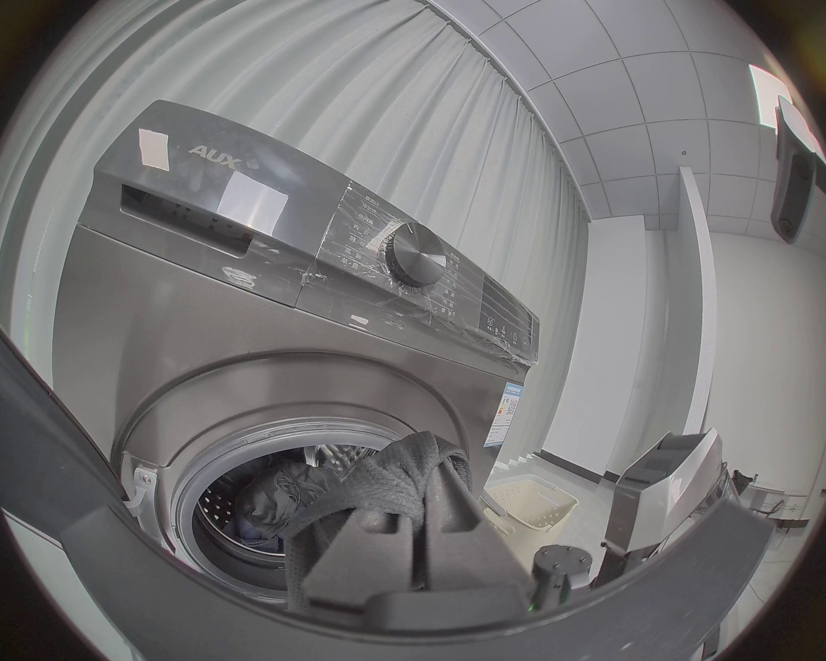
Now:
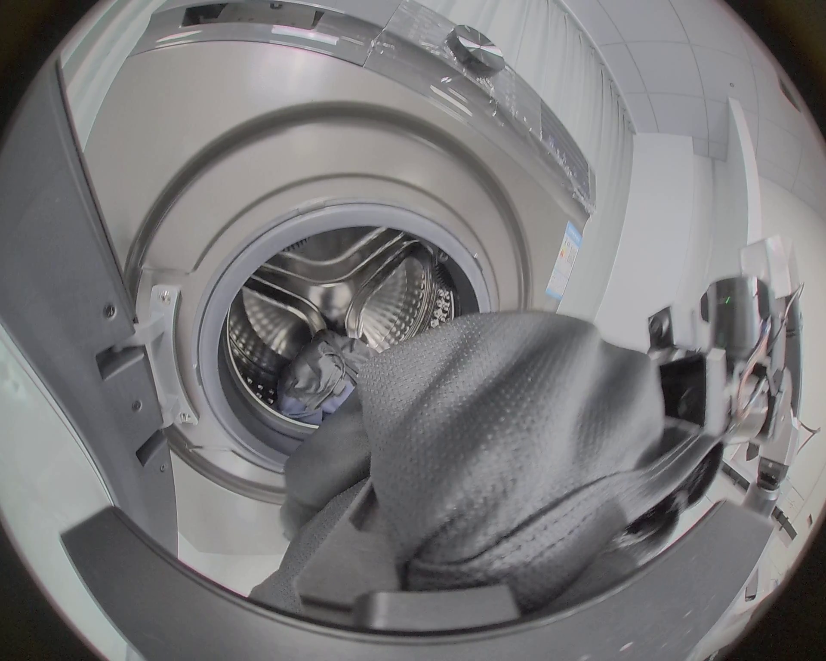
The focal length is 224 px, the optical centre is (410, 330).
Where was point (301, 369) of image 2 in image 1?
[258, 496]
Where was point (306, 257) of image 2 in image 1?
hidden
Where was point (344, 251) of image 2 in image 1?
hidden
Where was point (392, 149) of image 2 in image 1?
[326, 379]
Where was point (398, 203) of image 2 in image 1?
[332, 424]
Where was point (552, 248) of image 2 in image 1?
[489, 412]
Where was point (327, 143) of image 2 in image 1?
[267, 381]
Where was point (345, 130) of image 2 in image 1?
[282, 369]
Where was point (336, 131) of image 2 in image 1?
[274, 370]
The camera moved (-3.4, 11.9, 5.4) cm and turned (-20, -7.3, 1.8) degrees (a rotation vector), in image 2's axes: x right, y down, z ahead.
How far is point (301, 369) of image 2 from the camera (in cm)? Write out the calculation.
In image 1: (258, 496)
Lens distortion: too large to triangulate
Depth ≈ 36.3 cm
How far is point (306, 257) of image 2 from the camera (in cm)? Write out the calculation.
In image 1: hidden, so can't triangulate
Depth ≈ 39.9 cm
